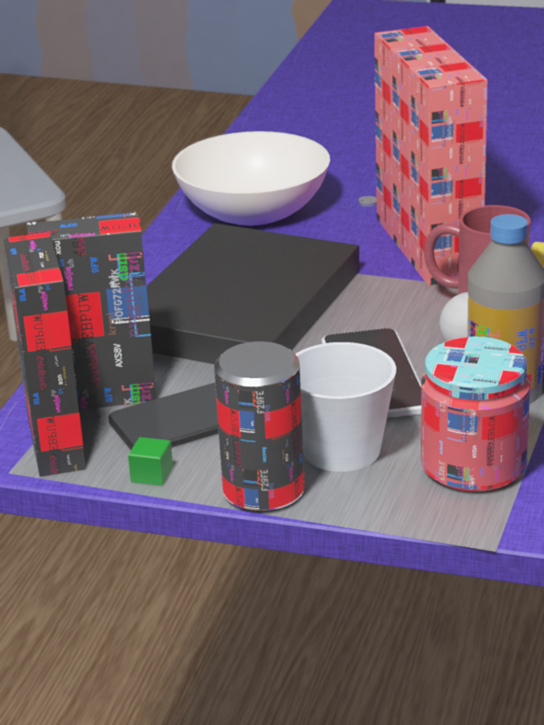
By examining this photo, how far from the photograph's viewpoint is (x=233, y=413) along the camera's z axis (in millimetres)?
1270

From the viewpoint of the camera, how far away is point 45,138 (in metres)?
4.366

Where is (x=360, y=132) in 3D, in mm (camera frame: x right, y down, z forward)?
(106, -276, 1997)

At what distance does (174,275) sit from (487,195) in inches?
15.87

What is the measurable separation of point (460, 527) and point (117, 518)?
27.8 cm

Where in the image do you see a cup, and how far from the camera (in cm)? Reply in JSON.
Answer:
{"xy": [348, 418], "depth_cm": 132.1}

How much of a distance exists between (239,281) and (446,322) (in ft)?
0.720

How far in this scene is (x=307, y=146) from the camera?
1829 millimetres

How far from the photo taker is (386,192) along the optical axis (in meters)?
1.728

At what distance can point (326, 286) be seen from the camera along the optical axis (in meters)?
1.593

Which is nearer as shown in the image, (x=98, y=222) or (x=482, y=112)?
(x=98, y=222)

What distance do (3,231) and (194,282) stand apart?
175.0cm

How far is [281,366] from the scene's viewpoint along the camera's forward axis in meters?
1.267

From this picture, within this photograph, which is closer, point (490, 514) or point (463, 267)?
point (490, 514)

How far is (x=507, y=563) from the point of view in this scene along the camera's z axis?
125.9 cm

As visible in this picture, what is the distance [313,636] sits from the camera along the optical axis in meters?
2.538

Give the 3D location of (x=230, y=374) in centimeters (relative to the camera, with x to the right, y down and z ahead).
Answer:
(-3.1, 0.9, 126.0)

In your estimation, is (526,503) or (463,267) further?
(463,267)
